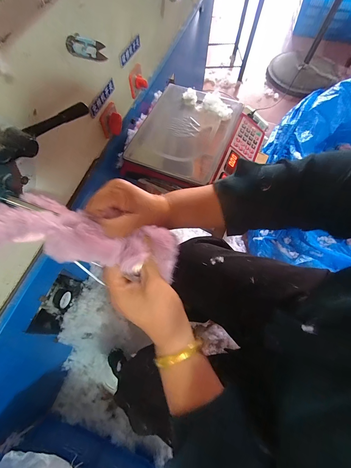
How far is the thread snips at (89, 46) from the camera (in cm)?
41.7
